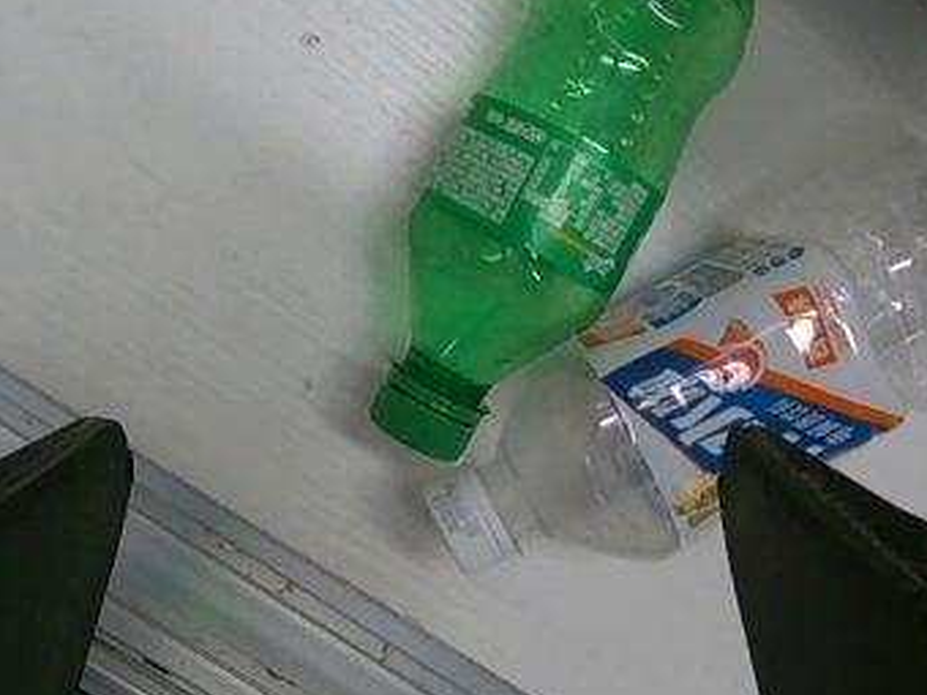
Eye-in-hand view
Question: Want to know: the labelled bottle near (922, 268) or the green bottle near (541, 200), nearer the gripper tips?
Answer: The green bottle.

